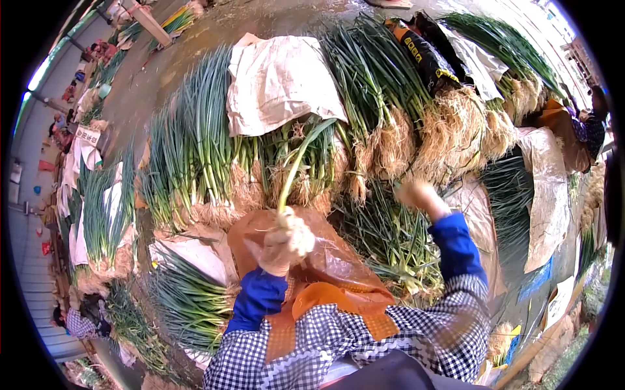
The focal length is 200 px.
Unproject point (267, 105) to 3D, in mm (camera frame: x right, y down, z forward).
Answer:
(-150, -288, 567)

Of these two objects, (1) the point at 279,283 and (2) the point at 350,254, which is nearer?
(1) the point at 279,283

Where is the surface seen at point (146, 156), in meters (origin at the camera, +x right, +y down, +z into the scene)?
(-1.313, -0.322, 1.119)

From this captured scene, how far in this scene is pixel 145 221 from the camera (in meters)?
1.065

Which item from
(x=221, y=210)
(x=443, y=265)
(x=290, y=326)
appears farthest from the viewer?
(x=221, y=210)

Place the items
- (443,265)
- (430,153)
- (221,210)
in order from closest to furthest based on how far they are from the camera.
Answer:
(443,265) < (430,153) < (221,210)

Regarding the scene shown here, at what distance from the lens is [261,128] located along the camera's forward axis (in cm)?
56.1

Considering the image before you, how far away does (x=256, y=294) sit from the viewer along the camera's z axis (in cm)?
36.7

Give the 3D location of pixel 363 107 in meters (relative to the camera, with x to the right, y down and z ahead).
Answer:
(0.154, -0.289, 0.585)

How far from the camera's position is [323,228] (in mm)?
545

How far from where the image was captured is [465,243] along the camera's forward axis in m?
0.353

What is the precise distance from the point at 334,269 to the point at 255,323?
0.825 ft

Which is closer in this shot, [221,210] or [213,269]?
[221,210]

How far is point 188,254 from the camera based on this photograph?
2.874 ft

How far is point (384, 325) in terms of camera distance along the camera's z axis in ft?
0.817

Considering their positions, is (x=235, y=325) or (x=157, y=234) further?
(x=157, y=234)

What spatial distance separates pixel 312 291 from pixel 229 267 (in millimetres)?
674

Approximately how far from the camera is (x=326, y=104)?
528 millimetres

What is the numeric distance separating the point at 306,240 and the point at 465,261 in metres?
0.355

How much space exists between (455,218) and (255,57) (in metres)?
0.873

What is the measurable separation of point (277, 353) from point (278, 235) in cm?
19.6

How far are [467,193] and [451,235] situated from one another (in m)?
0.593

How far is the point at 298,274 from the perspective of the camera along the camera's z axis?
56.1 cm
